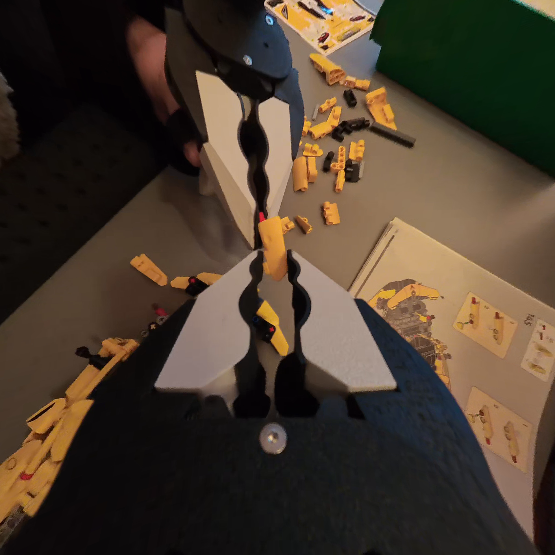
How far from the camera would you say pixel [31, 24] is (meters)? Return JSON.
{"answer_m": 0.191}

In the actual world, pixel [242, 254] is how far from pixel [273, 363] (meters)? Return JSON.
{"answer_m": 0.108}

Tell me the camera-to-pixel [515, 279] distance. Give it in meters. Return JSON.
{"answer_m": 0.238}

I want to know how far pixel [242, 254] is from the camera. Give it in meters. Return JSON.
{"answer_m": 0.235}

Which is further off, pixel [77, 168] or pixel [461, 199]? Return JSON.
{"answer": "pixel [461, 199]"}

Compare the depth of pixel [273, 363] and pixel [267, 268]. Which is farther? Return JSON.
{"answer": "pixel [273, 363]"}

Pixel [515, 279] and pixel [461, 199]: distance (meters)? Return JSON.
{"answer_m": 0.100}

